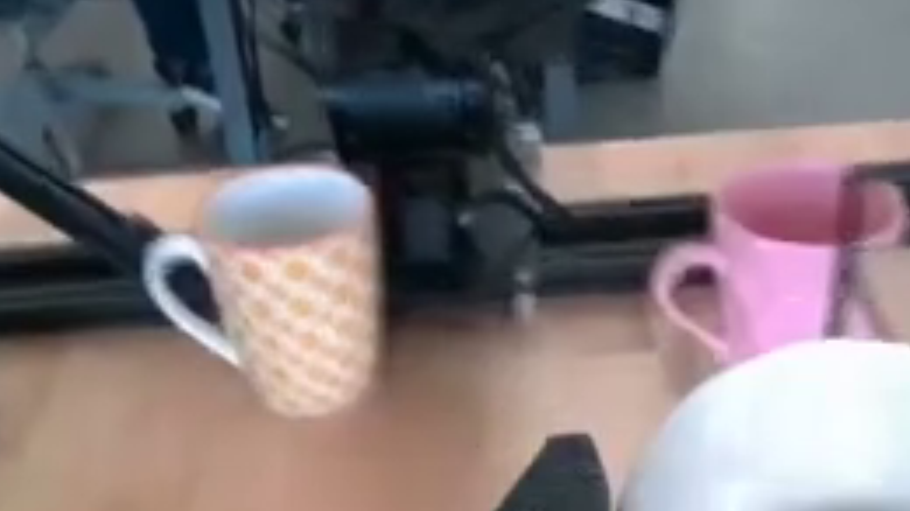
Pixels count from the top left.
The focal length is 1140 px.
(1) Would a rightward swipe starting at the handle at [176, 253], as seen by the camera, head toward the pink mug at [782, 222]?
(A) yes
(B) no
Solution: A
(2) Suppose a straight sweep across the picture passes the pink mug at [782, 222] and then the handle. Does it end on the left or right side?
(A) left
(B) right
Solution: A
